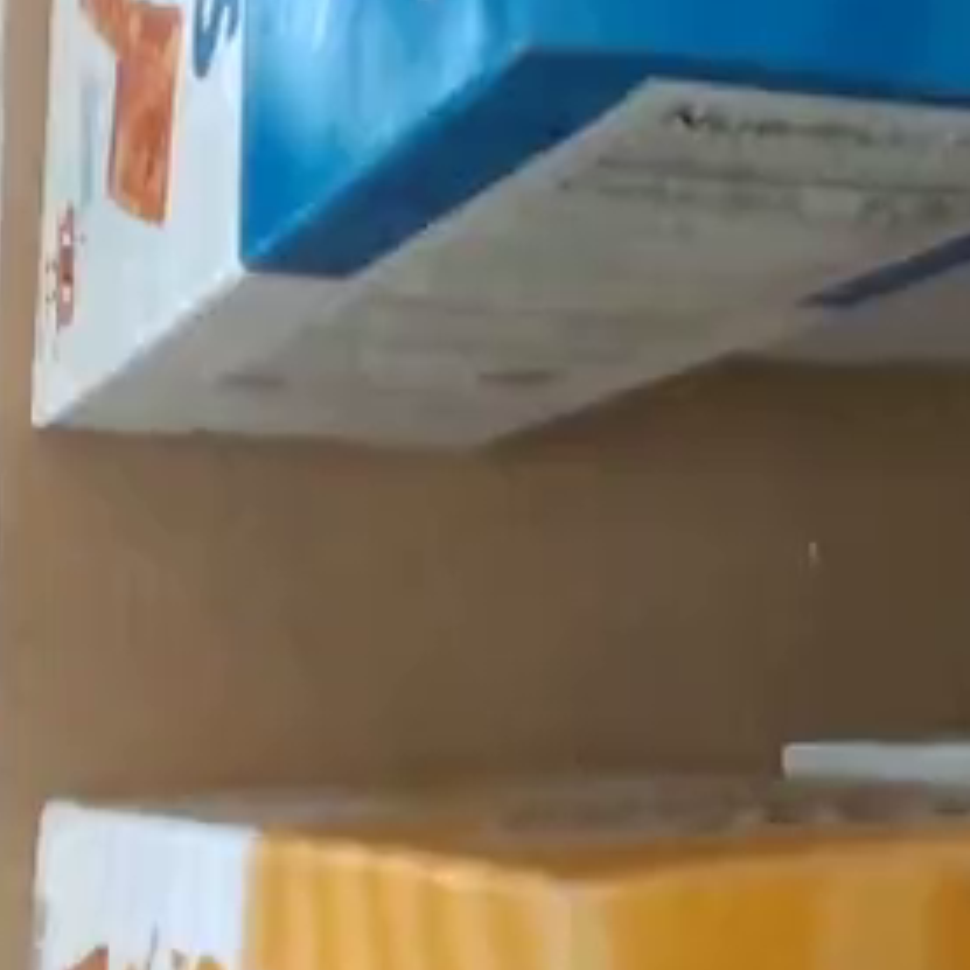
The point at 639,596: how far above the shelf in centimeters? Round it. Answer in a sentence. The point at 639,596 is 0 cm above the shelf.
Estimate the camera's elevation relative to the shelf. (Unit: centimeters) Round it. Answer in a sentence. The camera is 34 cm above the shelf.
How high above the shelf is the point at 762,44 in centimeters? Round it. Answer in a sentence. Relative to the shelf, the height of the point at 762,44 is 22 cm.
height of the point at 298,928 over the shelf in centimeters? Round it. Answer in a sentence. Relative to the shelf, the height of the point at 298,928 is 15 cm.
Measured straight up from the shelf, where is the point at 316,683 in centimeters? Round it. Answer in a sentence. Relative to the shelf, the height of the point at 316,683 is 0 cm.
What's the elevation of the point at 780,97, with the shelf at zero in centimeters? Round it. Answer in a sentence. Measured up from the shelf, the point at 780,97 is at 21 cm.
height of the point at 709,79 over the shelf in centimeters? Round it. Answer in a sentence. Measured up from the shelf, the point at 709,79 is at 21 cm.
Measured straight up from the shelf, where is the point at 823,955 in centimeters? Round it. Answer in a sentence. The point at 823,955 is 22 cm above the shelf.
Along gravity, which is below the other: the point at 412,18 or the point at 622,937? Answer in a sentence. The one that's lower is the point at 412,18.
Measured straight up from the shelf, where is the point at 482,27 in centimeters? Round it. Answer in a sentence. Relative to the shelf, the height of the point at 482,27 is 20 cm.
